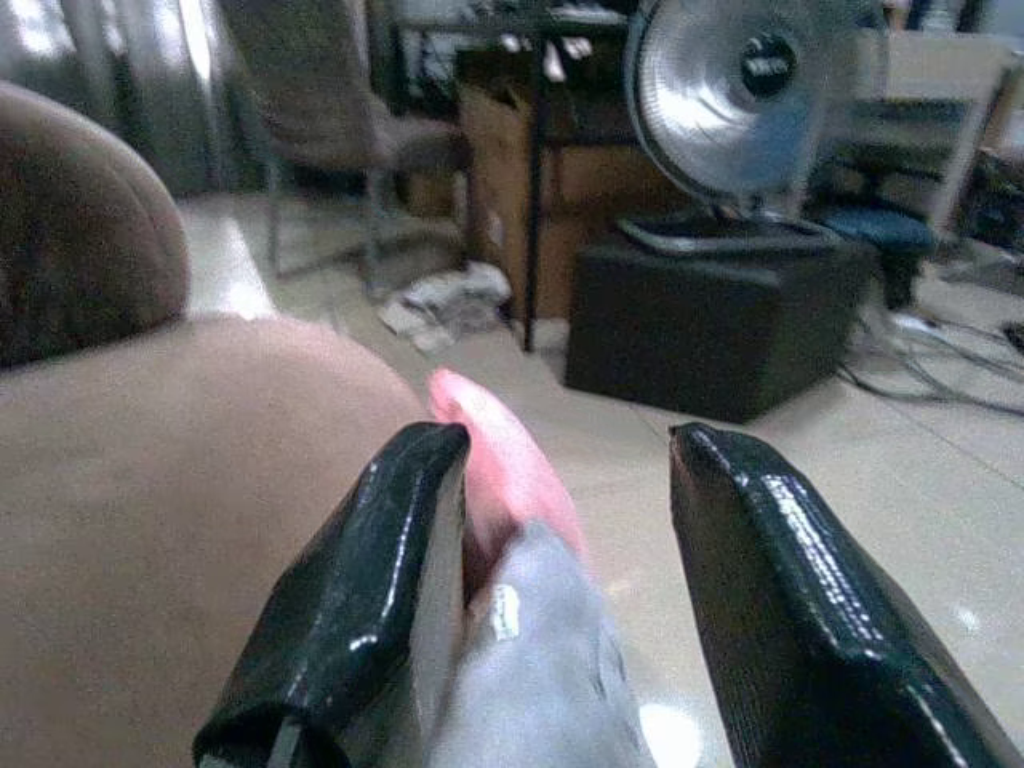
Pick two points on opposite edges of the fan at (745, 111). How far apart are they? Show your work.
True size ~ 34.9 cm
Edge pixels: (631, 111), (844, 111)
Apparent size = 844 - 631 = 213 px
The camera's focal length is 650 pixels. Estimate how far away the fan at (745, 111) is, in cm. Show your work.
Distance = focal length * true size / apparent size = 650 * 34.9 / 213 = 106.5 cm
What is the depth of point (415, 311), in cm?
145.9
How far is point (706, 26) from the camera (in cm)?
102.6
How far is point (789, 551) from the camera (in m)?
0.064
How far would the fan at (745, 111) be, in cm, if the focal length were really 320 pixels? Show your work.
Distance = focal length * true size / apparent size = 320 * 34.9 / 213 = 52.4 cm
